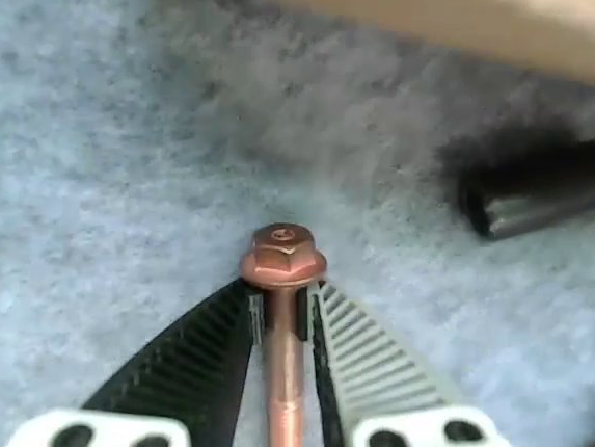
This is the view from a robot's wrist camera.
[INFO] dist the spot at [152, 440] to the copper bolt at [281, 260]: 4.6 centimetres
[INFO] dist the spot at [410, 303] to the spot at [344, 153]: 4.4 centimetres
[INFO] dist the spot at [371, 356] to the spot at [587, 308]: 7.4 centimetres
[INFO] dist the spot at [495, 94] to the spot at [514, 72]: 0.6 centimetres
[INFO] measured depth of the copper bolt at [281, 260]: 10.6 centimetres
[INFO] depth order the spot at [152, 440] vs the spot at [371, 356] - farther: The spot at [371, 356]
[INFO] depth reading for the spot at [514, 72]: 10.9 centimetres
